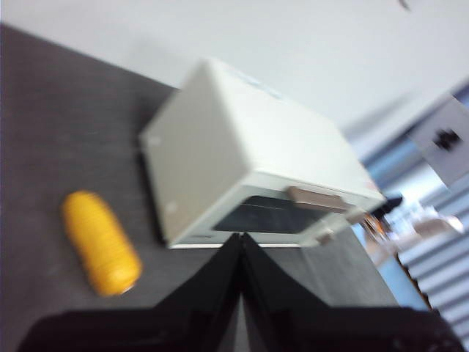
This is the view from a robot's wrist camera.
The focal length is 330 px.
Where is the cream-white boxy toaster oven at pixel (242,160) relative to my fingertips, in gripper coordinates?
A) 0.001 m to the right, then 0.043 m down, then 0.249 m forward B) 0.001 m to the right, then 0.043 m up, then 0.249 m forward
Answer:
A)
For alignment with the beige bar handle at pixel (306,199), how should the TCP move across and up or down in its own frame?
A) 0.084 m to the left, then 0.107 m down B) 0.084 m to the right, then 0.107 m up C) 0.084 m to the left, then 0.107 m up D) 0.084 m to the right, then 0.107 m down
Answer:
D)
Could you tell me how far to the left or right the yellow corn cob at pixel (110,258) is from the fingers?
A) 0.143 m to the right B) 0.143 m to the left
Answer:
B)
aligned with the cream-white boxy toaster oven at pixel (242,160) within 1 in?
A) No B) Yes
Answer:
A)
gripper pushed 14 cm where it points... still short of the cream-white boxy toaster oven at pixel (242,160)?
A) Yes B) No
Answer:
A)
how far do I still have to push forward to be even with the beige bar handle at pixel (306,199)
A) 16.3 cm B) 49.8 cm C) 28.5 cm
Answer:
C)
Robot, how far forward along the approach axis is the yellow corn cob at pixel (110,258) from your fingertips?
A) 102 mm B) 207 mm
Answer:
B)
